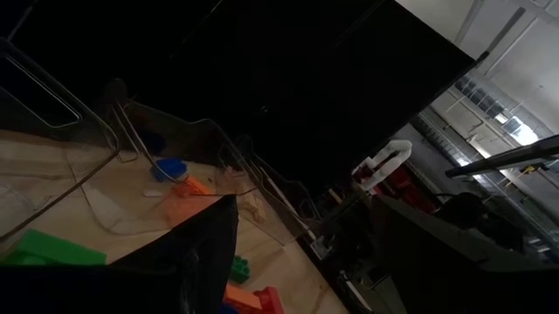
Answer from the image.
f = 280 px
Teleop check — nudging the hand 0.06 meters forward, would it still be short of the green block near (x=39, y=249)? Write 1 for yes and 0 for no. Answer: 1
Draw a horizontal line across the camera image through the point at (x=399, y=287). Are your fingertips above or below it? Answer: above
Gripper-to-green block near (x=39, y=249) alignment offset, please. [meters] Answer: left 0.21, down 0.09
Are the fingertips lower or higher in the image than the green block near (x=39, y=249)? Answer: higher
